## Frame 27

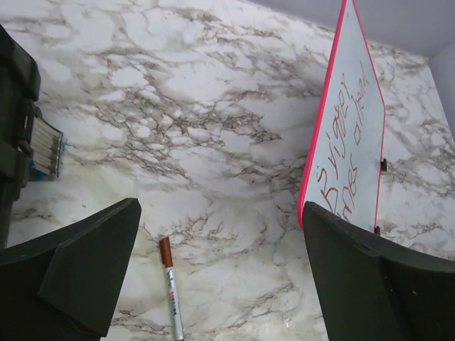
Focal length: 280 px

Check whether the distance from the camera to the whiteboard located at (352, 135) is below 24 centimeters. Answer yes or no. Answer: no
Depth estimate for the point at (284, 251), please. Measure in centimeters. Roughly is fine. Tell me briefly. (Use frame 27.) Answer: Approximately 46 centimeters.
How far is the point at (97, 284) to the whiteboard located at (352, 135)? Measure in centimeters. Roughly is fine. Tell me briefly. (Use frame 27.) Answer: roughly 42 centimeters
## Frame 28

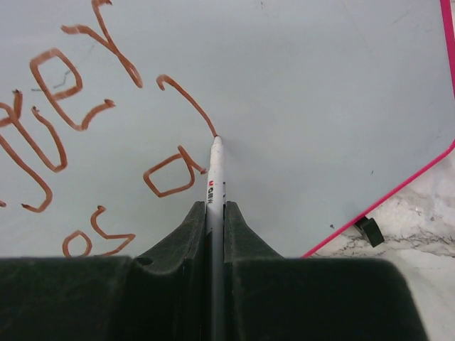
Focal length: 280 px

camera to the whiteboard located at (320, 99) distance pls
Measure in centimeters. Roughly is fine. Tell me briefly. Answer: The camera is 19 centimeters from the whiteboard located at (320, 99).
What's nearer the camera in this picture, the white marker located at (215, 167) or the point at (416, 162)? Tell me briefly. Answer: The white marker located at (215, 167) is nearer the lens.
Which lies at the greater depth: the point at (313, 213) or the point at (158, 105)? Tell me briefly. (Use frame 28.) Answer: That's the point at (313, 213).
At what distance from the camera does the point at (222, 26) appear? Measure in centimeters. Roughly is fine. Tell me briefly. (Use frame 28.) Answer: Around 15 centimeters.
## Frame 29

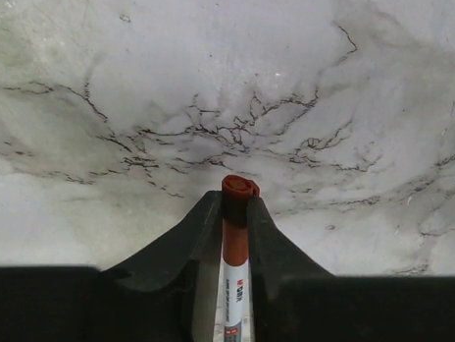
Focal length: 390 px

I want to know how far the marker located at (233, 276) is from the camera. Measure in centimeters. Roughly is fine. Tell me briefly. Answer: It's about 17 centimeters away.
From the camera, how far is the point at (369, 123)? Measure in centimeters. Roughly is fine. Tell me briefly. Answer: Close to 18 centimeters.
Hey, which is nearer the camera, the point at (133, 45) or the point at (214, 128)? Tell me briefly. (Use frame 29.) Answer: The nearer one is the point at (133, 45).
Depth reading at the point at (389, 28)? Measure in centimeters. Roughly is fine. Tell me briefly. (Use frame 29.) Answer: Roughly 16 centimeters.
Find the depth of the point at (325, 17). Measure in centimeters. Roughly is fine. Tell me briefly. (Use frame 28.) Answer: Its depth is about 16 centimeters.
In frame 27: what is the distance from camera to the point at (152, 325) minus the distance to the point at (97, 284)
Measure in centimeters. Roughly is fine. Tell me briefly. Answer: The point at (152, 325) is farther by 26 centimeters.
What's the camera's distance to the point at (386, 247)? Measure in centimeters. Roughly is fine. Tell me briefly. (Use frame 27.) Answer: Its depth is about 9 centimeters.
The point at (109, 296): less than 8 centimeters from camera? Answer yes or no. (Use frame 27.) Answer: no
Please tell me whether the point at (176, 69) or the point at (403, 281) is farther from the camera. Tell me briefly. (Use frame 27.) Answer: The point at (176, 69) lies farther out.
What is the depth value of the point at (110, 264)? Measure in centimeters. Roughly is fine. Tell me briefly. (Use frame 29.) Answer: 20 centimeters or so.
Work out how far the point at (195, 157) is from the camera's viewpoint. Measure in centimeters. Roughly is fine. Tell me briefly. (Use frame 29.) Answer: Around 17 centimeters.
